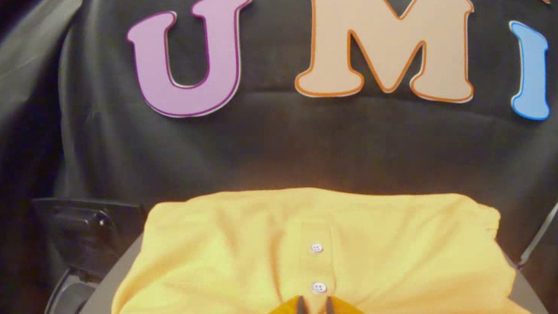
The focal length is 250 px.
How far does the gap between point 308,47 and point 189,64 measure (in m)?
0.231

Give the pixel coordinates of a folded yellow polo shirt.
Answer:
(313, 259)

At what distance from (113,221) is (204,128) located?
0.887 feet

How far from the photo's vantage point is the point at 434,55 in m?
0.338

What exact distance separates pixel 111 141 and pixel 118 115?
0.257 ft

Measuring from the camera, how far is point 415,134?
415 mm

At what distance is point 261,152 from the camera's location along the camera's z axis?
49.0 cm

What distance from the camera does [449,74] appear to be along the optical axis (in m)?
0.348

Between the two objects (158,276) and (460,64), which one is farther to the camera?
(460,64)

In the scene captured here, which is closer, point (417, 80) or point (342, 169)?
point (417, 80)

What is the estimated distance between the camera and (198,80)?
45.5 cm

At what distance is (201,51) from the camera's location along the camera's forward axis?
0.425 m

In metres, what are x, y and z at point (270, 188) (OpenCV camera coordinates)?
(-0.018, 0.076, 0.519)

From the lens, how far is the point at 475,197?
43.7cm

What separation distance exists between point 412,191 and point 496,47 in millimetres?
411

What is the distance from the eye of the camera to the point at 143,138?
535 mm

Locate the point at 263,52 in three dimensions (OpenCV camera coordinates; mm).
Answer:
(-33, -211, 402)

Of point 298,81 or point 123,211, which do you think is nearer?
point 123,211
